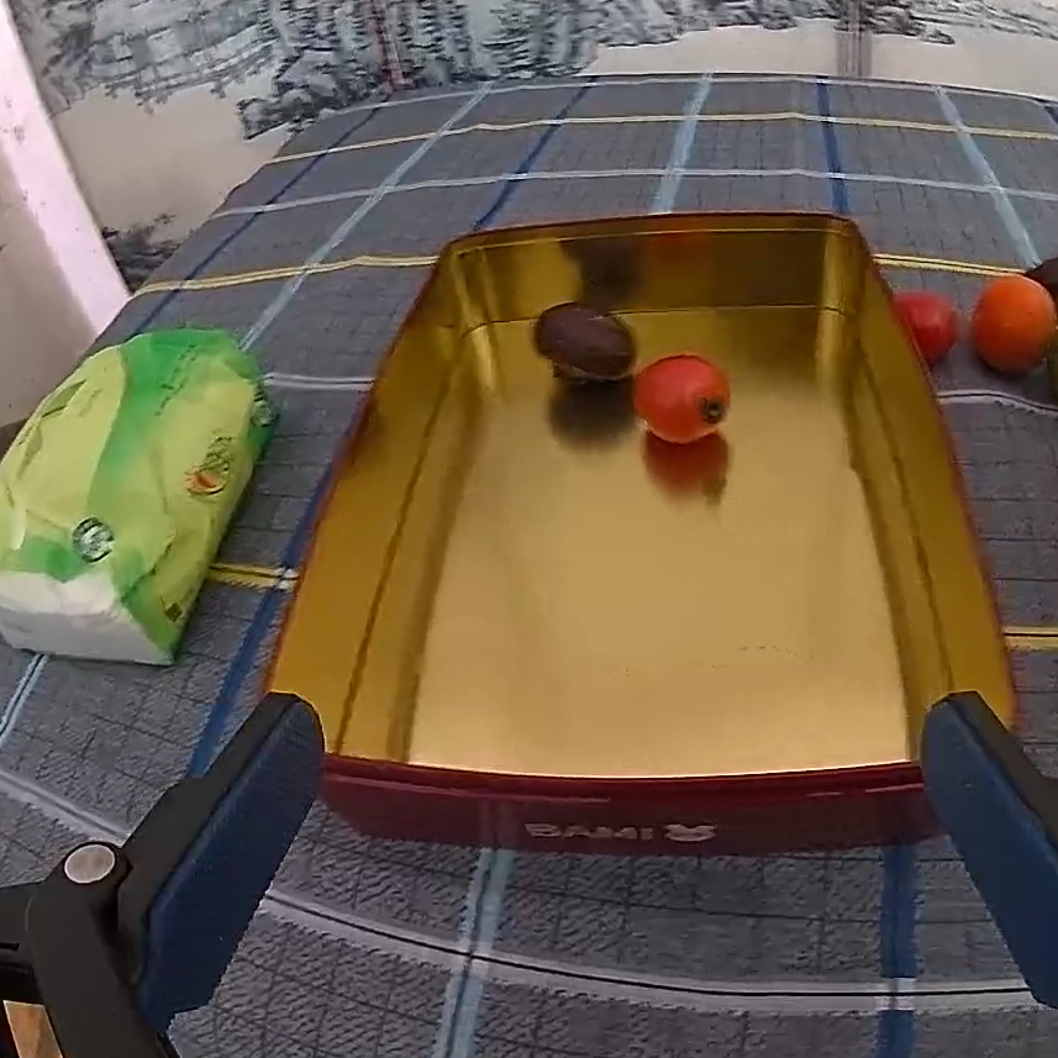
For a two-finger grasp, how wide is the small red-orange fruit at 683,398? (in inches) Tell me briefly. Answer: Probably around 1.3 inches.
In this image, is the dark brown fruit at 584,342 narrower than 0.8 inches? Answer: Nope.
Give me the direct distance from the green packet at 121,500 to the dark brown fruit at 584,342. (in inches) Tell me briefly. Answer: About 7.1 inches, straight-line.
